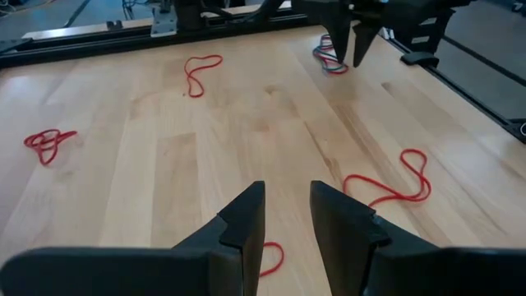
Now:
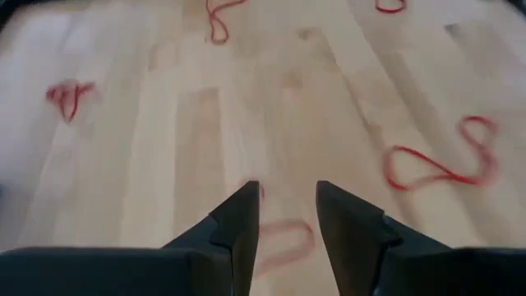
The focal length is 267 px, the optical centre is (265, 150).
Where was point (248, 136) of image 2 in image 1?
[223, 172]
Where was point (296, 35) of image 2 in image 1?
[262, 91]
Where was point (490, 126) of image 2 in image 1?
[423, 156]
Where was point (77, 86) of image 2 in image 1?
[57, 135]
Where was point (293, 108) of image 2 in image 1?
[263, 148]
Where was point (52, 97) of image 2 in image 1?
[30, 144]
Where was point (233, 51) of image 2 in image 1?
[209, 103]
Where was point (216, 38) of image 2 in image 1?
[193, 93]
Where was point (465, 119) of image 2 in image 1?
[405, 151]
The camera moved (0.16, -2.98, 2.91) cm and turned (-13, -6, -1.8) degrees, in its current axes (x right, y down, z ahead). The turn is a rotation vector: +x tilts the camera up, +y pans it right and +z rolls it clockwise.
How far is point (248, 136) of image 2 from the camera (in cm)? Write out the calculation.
Match in image 1: (223, 172)
Lens distortion: small
Corrected for the turn = (223, 172) rotated by (13, 6, 1.8) degrees = (251, 110)
Disparity in y = 110 - 136 = -26 px
Pixels from centre = 110 - 150 = -40 px
Depth = (focal length * move down - pixels from centre * move ahead) / disparity = (267 * (-2.98) - (-40) * 2.91) / (-26) = (-795.66 - (-116.4)) / (-26) = -679.26 / (-26) = 26.1 cm
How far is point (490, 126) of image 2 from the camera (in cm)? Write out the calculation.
Match in image 1: (423, 156)
Lens distortion: small
Corrected for the turn = (423, 156) rotated by (13, 6, 1.8) degrees = (468, 99)
Disparity in y = 99 - 126 = -27 px
Pixels from centre = 99 - 150 = -51 px
Depth = (focal length * move down - pixels from centre * move ahead) / disparity = (267 * (-2.98) - (-51) * 2.91) / (-27) = (-795.66 - (-148.41)) / (-27) = -647.25 / (-27) = 24.0 cm
